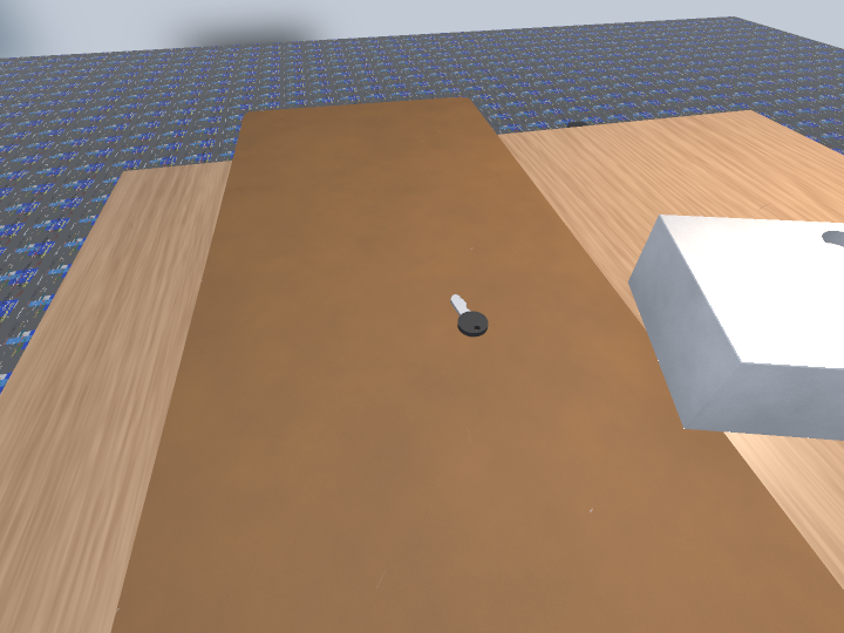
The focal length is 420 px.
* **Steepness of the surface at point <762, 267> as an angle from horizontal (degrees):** 0°
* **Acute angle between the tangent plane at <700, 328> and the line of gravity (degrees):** 0°
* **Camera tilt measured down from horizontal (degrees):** 46°
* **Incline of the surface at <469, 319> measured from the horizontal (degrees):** 0°
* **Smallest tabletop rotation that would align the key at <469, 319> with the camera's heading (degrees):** 13°
